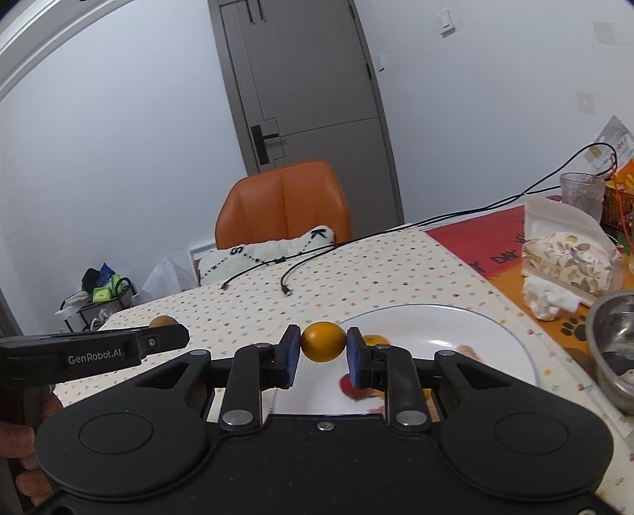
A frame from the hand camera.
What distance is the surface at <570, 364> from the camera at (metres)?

0.190 metres

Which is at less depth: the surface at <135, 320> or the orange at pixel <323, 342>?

the orange at pixel <323, 342>

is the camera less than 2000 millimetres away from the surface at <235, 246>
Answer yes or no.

yes

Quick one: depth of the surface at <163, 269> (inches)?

60.9 inches

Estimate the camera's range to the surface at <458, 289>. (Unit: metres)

0.364 metres

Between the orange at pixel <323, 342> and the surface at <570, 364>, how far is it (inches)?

9.5 inches

